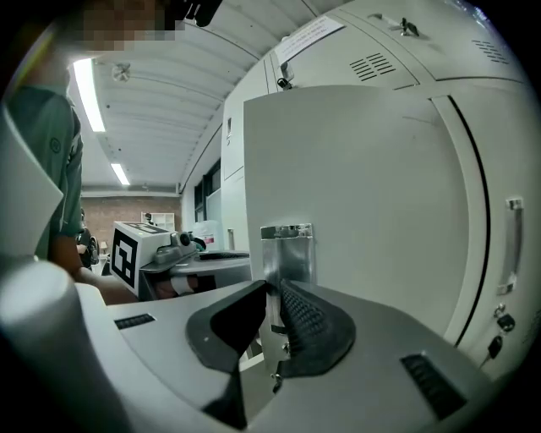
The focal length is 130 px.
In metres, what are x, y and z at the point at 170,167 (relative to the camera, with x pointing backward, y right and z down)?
(-2.678, -2.615, -1.286)

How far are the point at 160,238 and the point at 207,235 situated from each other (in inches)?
57.57

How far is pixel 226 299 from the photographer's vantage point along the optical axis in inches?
2.79

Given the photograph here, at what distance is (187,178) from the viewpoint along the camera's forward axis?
10.004 ft

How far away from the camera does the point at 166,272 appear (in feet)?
0.364

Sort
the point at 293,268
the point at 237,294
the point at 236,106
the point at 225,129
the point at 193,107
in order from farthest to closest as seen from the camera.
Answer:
1. the point at 193,107
2. the point at 225,129
3. the point at 236,106
4. the point at 293,268
5. the point at 237,294

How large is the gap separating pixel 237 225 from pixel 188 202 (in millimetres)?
3837

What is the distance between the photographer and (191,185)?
3.457m

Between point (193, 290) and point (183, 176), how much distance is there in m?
4.140

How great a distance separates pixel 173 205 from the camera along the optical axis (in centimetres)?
371.1

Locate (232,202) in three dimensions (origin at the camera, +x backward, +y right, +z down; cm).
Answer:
(-39.8, -12.4, -4.8)

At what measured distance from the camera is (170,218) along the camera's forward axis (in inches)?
141.50

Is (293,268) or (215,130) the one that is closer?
(293,268)

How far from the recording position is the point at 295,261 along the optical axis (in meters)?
0.106

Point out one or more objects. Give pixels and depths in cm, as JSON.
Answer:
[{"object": "shiny metal latch plate", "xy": [287, 249], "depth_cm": 10.7}]

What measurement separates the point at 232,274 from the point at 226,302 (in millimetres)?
60

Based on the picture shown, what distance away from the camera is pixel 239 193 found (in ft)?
1.212

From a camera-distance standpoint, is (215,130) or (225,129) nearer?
(225,129)
